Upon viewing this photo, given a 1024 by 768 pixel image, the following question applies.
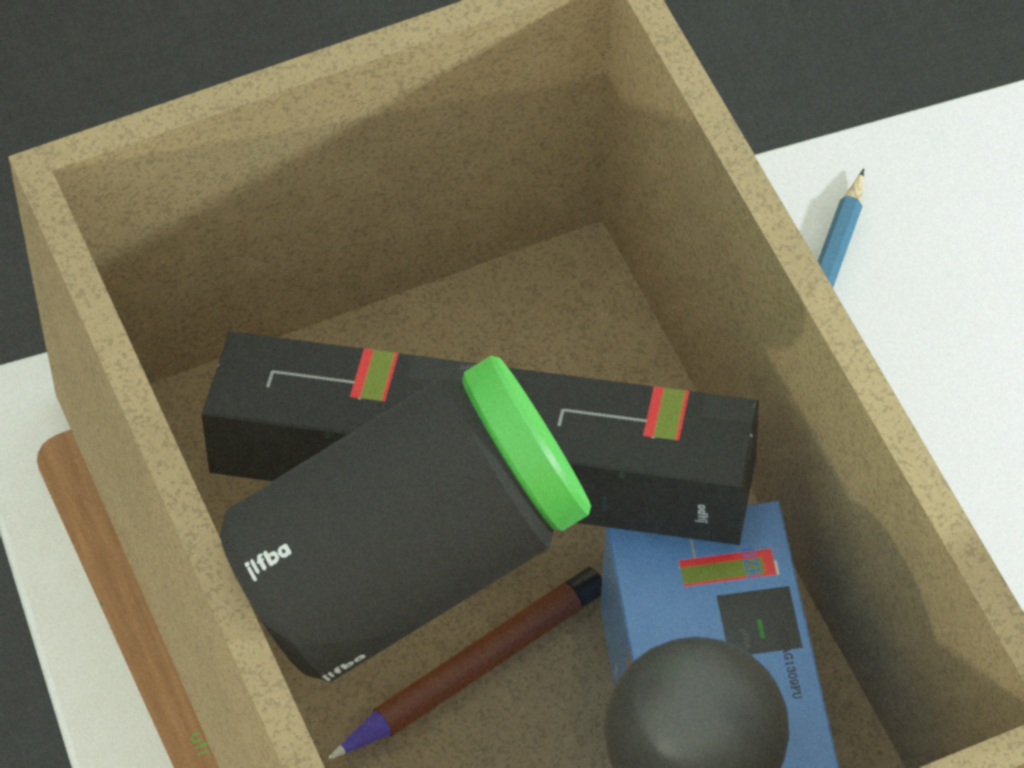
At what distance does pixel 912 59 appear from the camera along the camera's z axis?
2.494 m

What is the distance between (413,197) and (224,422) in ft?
0.492

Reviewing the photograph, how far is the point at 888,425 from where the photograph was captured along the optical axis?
1.264m

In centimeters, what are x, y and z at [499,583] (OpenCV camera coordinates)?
(-0.5, 8.1, 141.8)

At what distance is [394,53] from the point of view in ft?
4.439

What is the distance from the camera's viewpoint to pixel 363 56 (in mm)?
1352

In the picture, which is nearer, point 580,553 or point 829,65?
point 580,553

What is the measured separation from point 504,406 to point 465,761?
8.46 inches

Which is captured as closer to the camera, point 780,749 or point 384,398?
point 780,749

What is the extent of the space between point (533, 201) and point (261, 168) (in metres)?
0.149

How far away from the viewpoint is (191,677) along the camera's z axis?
1358 millimetres

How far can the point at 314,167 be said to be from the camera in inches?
54.81

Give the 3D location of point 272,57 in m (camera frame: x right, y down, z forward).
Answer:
(-0.171, -0.233, 2.491)

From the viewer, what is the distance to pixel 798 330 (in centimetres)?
130.9

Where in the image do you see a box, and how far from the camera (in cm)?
(594, 424), 133.4 cm

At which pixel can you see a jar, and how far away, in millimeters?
(401, 520), 1210 millimeters

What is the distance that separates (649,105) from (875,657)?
236 millimetres

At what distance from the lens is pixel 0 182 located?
2.432m
